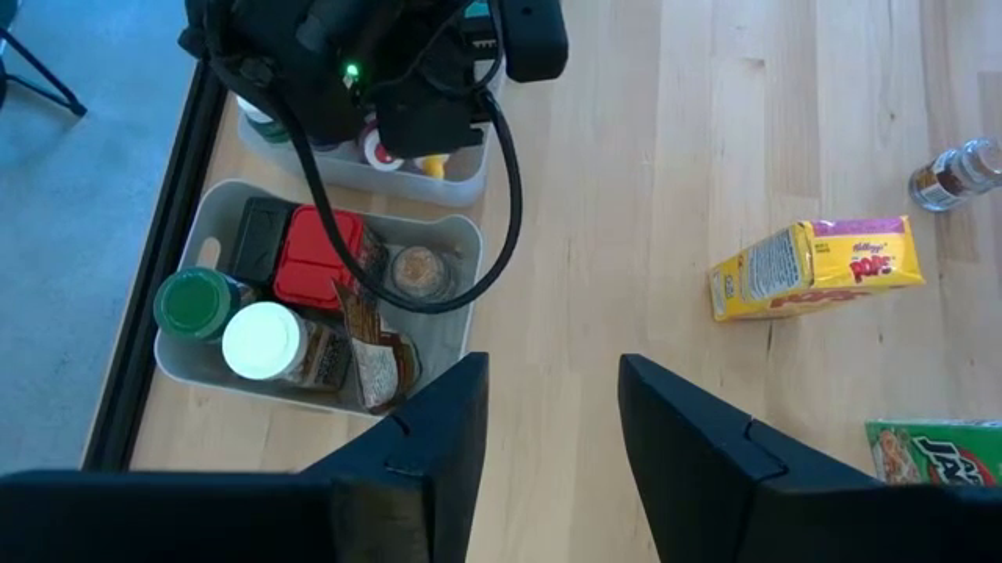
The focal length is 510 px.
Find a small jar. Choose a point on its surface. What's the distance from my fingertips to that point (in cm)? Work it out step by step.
Where the fingertips would meet: at (552, 375), depth ≈ 11.0 cm
Small jar: at (962, 174), depth ≈ 38.4 cm
Ahead = object depth - fingertip depth = 38.4 - 11.0 = 27.4 cm
Right of the fingertips ≈ 33.9 cm
Down from the fingertips ≈ -10.5 cm
Total distance = sqrt(ahead^2 + right^2 + down^2) = sqrt(27.4^2 + 33.9^2 + (-10.5)^2) = 44.8 cm
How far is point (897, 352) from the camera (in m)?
0.395
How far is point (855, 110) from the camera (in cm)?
44.3
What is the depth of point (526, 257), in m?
0.414
